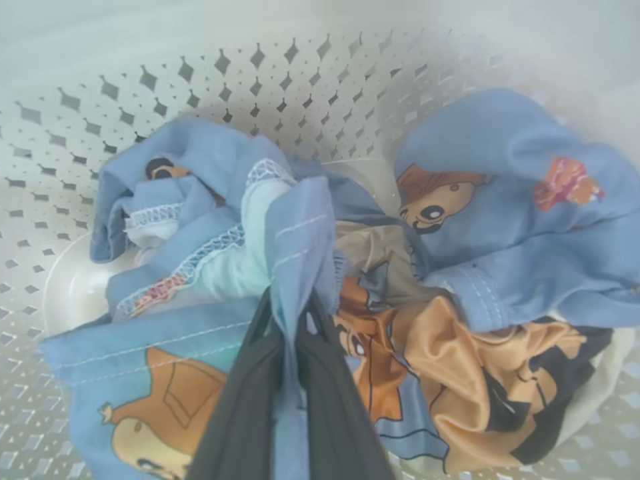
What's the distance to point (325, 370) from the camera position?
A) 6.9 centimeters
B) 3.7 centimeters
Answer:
A) 6.9 centimeters
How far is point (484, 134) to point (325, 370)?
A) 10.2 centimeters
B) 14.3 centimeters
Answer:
A) 10.2 centimeters
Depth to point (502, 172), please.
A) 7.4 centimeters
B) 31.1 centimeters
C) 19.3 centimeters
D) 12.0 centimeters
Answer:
D) 12.0 centimeters
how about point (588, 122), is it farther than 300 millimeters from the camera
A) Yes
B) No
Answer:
B) No
